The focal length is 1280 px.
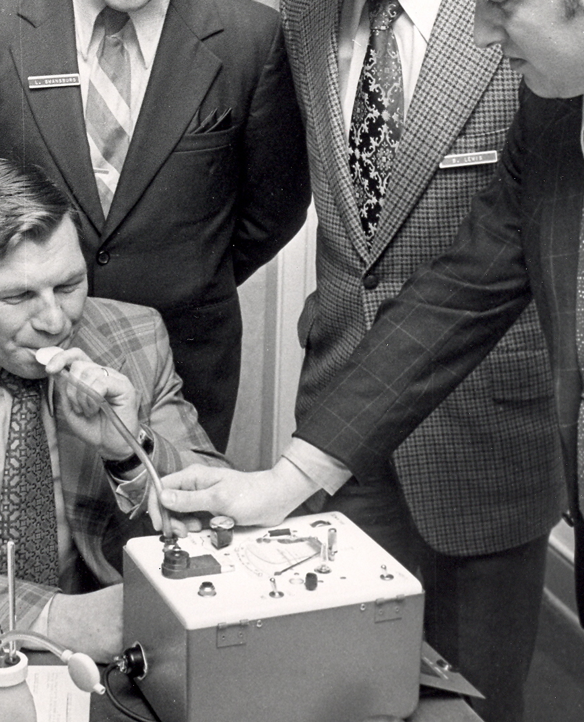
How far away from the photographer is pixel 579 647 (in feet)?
11.3

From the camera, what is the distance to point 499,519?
2285mm

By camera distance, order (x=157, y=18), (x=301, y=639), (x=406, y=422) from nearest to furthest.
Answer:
(x=301, y=639)
(x=406, y=422)
(x=157, y=18)

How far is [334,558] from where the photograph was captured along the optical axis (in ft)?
5.29

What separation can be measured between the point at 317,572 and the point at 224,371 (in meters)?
0.91

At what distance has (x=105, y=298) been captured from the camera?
2.25 m

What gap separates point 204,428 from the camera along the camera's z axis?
7.99ft

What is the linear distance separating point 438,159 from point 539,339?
386 millimetres

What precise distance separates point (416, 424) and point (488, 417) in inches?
16.3

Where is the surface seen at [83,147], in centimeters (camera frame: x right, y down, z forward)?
(-35, -36, 216)

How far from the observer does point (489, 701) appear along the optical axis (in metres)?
2.49

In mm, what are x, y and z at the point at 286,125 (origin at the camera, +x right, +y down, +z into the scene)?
(-10, -425, 2296)

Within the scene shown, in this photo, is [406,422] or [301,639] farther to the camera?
[406,422]

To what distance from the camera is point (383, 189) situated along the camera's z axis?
2.10 m

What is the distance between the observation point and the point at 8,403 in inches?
82.2

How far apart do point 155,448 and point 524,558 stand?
2.44 feet

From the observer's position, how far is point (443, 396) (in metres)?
1.86

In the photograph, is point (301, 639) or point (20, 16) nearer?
point (301, 639)

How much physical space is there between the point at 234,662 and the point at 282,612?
8cm

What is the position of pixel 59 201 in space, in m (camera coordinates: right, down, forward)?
(-0.37, -0.26, 2.06)

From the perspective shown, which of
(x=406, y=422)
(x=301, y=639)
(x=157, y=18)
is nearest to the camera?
(x=301, y=639)

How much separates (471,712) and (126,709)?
43 centimetres
